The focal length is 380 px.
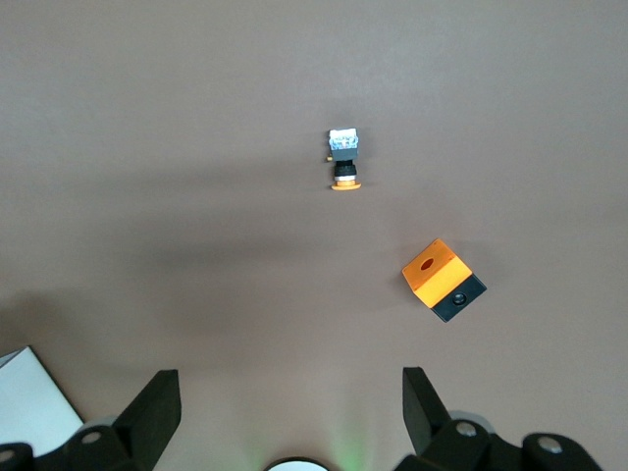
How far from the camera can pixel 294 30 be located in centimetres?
45.7

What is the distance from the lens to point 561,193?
0.521m

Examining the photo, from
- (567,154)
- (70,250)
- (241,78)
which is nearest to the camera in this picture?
(241,78)

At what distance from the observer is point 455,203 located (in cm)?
52.5

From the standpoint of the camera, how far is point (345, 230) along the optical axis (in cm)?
53.6

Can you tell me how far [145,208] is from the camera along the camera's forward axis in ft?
1.721

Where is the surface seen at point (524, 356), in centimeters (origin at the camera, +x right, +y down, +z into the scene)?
(33.3, 19.1, 60.2)

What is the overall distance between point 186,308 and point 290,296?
0.159 m

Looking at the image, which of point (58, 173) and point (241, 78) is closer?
point (241, 78)

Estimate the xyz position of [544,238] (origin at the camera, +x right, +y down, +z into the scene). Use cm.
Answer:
(32.7, 0.3, 54.1)

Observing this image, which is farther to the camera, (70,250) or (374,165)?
(70,250)

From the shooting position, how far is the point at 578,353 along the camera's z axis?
0.601 metres

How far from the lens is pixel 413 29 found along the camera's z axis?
0.457 meters

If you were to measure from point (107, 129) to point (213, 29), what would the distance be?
188 mm

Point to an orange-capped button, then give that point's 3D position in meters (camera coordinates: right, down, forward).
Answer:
[343, 162], at (0.035, -0.095, 0.484)

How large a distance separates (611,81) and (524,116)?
11.2cm

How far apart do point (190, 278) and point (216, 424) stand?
0.272 metres

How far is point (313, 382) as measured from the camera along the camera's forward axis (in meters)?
0.616

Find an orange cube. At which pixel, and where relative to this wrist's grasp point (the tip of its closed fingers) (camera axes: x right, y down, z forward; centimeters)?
[443, 280], offset (17.1, -0.5, 31.6)
